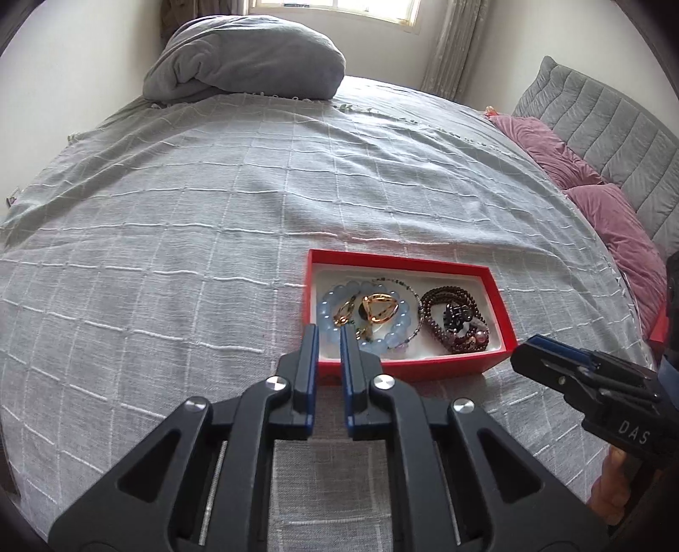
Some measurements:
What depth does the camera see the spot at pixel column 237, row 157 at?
0.378 meters

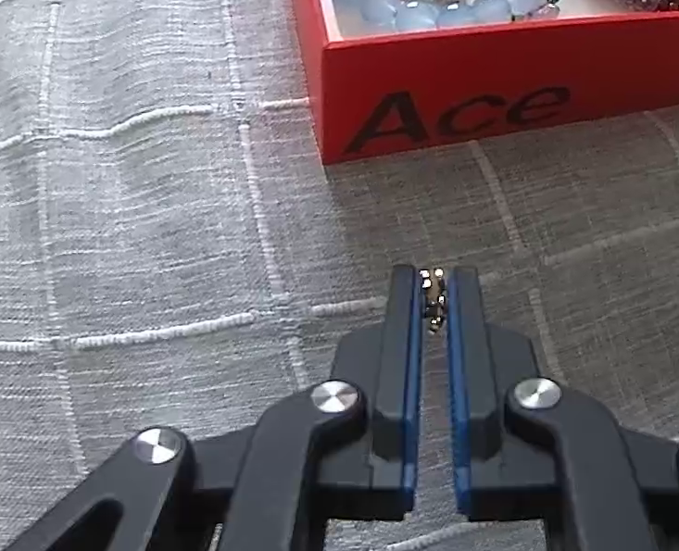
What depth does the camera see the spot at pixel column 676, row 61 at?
0.150 meters

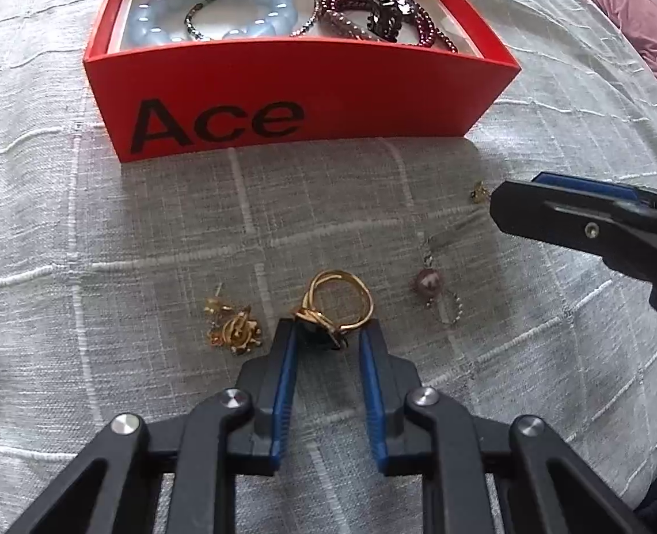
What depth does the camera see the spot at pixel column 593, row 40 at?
0.342 meters

